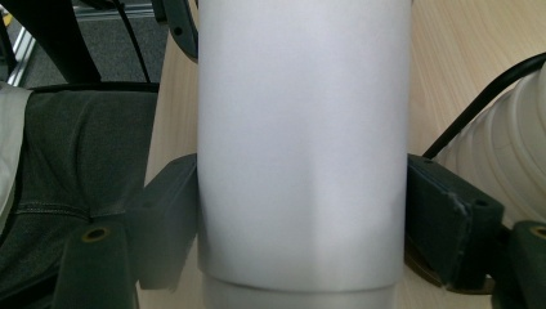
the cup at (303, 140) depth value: 7 cm
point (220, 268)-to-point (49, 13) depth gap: 32 cm
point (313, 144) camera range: 7 cm
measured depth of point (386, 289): 8 cm
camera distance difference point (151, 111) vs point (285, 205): 29 cm
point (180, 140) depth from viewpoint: 25 cm
